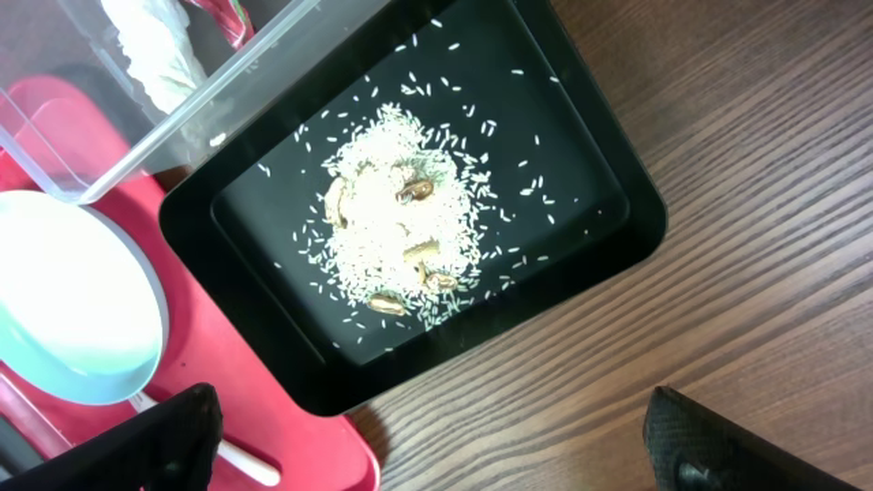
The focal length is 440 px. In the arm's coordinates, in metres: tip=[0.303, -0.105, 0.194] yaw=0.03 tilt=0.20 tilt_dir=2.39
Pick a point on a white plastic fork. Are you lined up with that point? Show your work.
White plastic fork: at (243, 461)
Going straight down, the gripper lands at: (478, 210)
Offset right in the picture ≈ -0.196 m
Offset up in the picture ≈ -0.230 m
Picture right, in the arm's axes = (cos(yaw), sin(yaw)) = (cos(0.03), sin(0.03)) = (1.000, 0.030)
Picture up, in the arm's axes = (-sin(yaw), cos(yaw)) = (-0.030, 1.000)
Move = offset right × picture right + offset up × picture up = -0.196 × (1.000, 0.030) + (-0.230) × (-0.030, 1.000) = (-0.189, -0.236) m
Goal = tip + move = (0.303, -0.105) + (-0.189, -0.236) = (0.114, -0.341) m
Distance to move = √((-0.189)² + (-0.236)²) = 0.302 m
Lined up (within 0.02 m)? 0.302 ≥ 0.02, so no
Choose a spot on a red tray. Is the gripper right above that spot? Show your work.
Red tray: at (317, 449)
Going straight down, the gripper lands at: (478, 210)
Offset right in the picture ≈ -0.128 m
Offset up in the picture ≈ -0.211 m
Picture right, in the arm's axes = (cos(yaw), sin(yaw)) = (cos(0.03), sin(0.03)) = (1.000, 0.030)
Picture up, in the arm's axes = (-sin(yaw), cos(yaw)) = (-0.030, 1.000)
Move = offset right × picture right + offset up × picture up = -0.128 × (1.000, 0.030) + (-0.211) × (-0.030, 1.000) = (-0.122, -0.215) m
Goal = tip + move = (0.303, -0.105) + (-0.122, -0.215) = (0.181, -0.320) m
Distance to move = √((-0.122)² + (-0.215)²) = 0.247 m
Lined up (within 0.02 m)? 0.247 ≥ 0.02, so no
